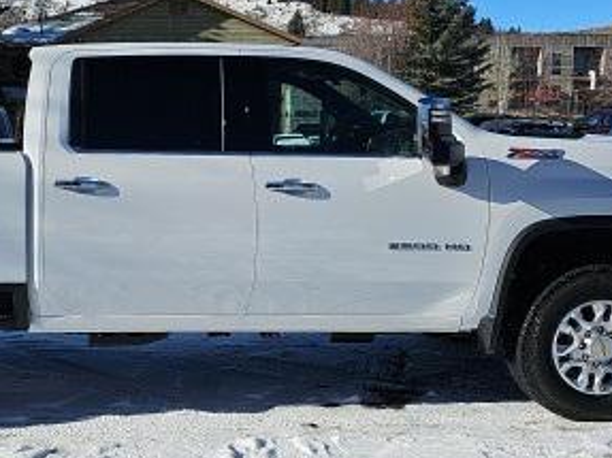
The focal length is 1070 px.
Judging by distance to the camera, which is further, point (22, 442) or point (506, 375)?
point (506, 375)

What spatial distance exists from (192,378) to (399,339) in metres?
1.82

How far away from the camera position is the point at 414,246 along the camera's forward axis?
5.59m

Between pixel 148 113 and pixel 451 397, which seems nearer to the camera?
pixel 148 113

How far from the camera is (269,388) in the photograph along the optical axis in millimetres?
6402

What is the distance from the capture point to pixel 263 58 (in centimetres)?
558

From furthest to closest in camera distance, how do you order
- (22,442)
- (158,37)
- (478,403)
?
1. (158,37)
2. (478,403)
3. (22,442)

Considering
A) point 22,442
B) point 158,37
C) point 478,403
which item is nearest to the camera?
point 22,442

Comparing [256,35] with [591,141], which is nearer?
[591,141]

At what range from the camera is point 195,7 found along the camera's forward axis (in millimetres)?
46032

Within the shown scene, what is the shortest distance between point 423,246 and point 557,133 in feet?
3.98

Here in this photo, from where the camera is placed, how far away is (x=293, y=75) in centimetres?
560

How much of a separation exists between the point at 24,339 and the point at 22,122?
8.27 feet

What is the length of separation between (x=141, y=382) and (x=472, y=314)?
2053mm

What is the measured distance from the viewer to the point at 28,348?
7.18 metres

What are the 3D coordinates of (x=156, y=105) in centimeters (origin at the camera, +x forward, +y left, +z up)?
(545, 77, 64)

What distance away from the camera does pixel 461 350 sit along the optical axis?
748 centimetres

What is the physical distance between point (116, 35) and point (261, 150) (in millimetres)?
40895

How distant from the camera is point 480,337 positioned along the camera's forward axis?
585 centimetres

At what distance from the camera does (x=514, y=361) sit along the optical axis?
19.4 feet

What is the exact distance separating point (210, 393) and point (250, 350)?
1.05m

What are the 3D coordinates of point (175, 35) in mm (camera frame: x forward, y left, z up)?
(45171, 5561, 8331)

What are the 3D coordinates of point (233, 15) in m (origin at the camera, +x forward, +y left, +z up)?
(46.33, 3.16, 9.34)
